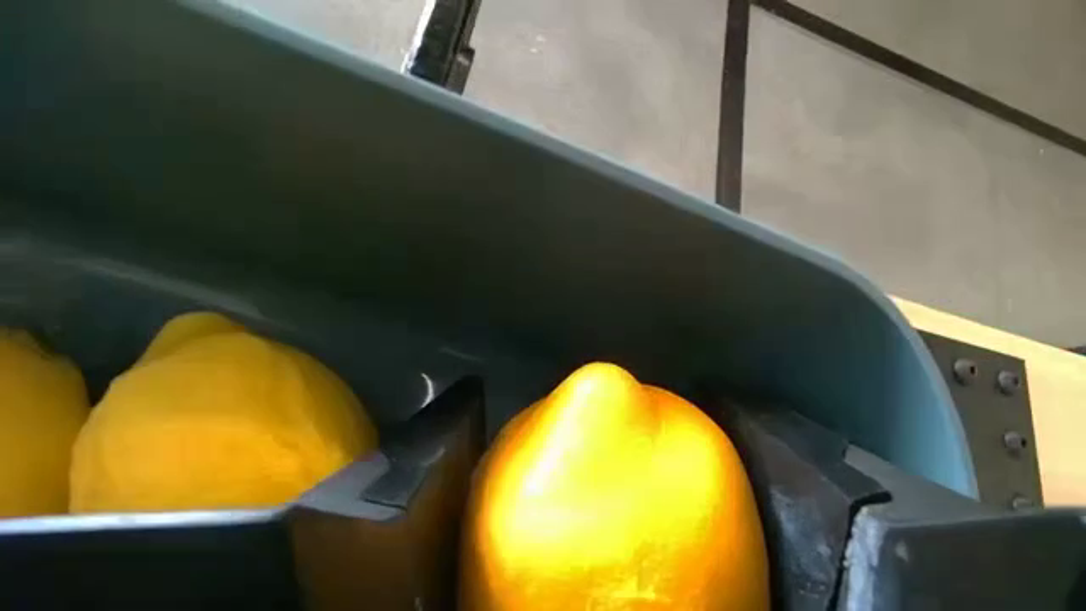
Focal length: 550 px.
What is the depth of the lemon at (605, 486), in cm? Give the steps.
Actual span ~ 4.1 cm
Endpoints: (472, 486), (750, 486)
Apparent span = 750 - 472 = 278 px
Distance from the camera = focal length * actual span / apparent span = 550 * 4.1 / 278 = 8.1 cm
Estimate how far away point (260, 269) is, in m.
0.12
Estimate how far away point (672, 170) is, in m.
1.27
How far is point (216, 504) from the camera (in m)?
0.08
